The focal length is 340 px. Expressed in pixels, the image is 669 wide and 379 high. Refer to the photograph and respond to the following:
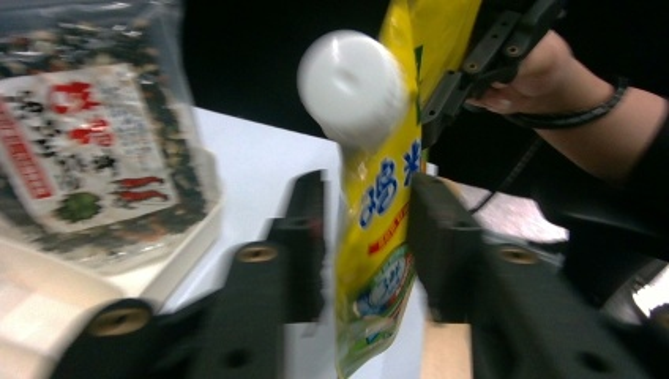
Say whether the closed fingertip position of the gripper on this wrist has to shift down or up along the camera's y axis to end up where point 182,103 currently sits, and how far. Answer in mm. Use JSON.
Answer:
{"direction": "up", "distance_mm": 77}

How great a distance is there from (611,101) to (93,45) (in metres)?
0.416

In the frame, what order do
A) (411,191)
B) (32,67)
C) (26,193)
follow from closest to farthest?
(411,191)
(32,67)
(26,193)

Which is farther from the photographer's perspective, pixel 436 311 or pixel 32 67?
pixel 32 67

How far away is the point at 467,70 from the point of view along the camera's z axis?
0.184 m

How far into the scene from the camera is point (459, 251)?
2.99 inches

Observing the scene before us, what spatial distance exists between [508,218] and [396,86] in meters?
1.568

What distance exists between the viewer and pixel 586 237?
396mm

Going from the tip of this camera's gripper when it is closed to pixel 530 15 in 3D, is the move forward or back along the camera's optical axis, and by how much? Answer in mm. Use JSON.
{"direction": "forward", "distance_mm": 72}

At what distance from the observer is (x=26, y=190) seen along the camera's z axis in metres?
0.250

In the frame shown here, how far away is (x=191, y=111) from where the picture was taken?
0.934 ft

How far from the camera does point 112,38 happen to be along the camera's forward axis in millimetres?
237

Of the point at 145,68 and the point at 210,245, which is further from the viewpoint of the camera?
the point at 210,245

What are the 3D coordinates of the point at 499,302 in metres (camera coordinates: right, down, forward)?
(0.031, 0.021, 0.063)

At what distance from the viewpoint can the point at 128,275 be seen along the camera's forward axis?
313 mm

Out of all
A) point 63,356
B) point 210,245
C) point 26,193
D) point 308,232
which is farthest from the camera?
point 210,245

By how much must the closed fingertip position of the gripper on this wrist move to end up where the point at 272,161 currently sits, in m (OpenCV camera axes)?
(-0.100, -0.048, 0.381)

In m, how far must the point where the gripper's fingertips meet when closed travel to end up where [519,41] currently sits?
0.147

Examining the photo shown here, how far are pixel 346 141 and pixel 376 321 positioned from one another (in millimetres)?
74

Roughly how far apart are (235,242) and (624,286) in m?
0.477

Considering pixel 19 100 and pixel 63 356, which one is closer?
pixel 63 356

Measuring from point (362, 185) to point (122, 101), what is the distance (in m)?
0.238

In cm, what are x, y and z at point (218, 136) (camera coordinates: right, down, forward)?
(-18.0, -8.3, 53.1)

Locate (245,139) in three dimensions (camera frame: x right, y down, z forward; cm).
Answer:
(-13.9, -7.8, 53.3)

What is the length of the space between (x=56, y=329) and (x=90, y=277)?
71mm

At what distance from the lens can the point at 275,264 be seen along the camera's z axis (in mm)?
68

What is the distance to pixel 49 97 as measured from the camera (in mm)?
232
